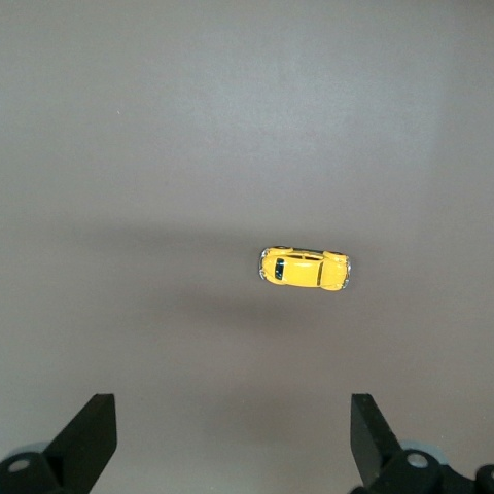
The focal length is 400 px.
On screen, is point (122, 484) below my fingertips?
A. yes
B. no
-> A
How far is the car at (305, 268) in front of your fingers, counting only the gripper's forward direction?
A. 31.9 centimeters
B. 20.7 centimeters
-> A
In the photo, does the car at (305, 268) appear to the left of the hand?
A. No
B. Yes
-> A
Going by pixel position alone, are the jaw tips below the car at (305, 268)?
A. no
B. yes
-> B
